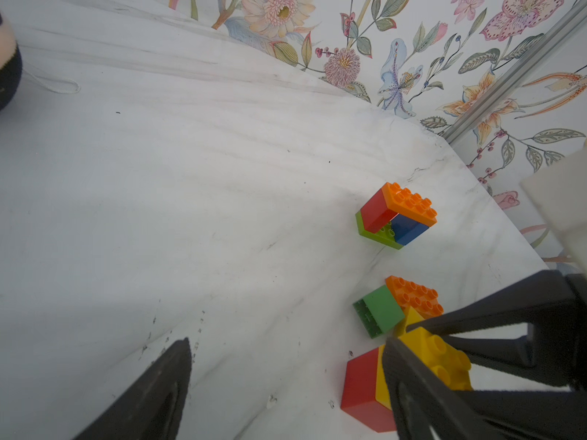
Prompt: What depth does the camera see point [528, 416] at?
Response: Somewhere near 9.0 cm.

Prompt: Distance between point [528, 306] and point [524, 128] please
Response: Somewhere around 80.4 cm.

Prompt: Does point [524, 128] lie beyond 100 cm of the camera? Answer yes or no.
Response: no

